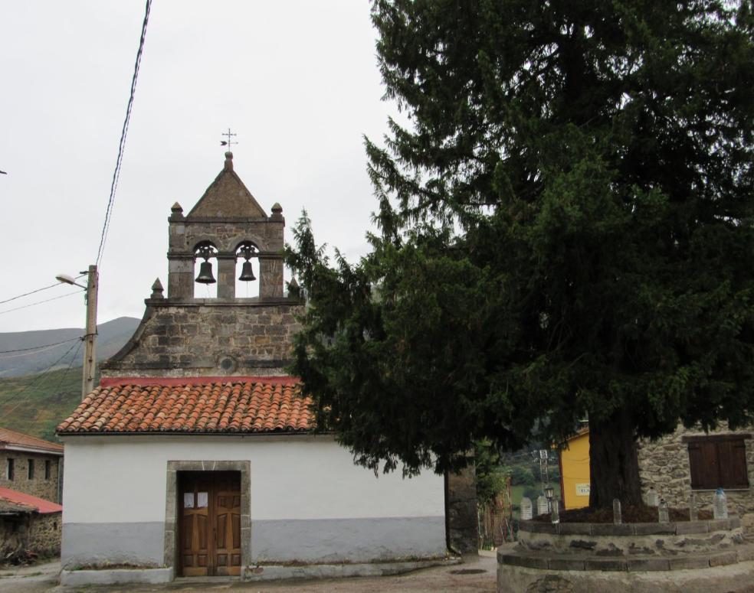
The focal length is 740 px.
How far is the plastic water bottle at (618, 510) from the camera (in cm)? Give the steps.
Edges: (616, 498), (617, 524)
True size ≈ 24.3 cm
Apparent size = sqrt((617 - 616)^2 + (524 - 498)^2) = 26 px
Depth = focal length * true size / apparent size = 740 * 24.3 / 26 = 691.6 cm
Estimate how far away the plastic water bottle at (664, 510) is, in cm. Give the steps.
Edges: (663, 498), (664, 523)
True size ≈ 23.0 cm
Apparent size = sqrt((664 - 663)^2 + (523 - 498)^2) = 25 px
Depth = focal length * true size / apparent size = 740 * 23.0 / 25 = 680.8 cm
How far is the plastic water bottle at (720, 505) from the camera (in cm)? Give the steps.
Edges: (719, 488), (721, 519)
True size ≈ 30.8 cm
Apparent size = sqrt((721 - 719)^2 + (519 - 488)^2) = 31 px
Depth = focal length * true size / apparent size = 740 * 30.8 / 31 = 735.2 cm
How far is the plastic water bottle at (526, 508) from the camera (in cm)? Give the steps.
Edges: (525, 497), (527, 520)
True size ≈ 27.6 cm
Apparent size = sqrt((527 - 525)^2 + (520 - 497)^2) = 23 px
Depth = focal length * true size / apparent size = 740 * 27.6 / 23 = 888.0 cm
